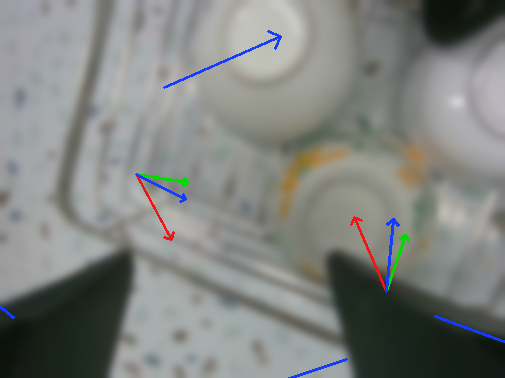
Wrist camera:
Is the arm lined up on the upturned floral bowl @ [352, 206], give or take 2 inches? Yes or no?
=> no
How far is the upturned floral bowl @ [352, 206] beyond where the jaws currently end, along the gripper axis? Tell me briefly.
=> 2.1 inches along the approach axis.
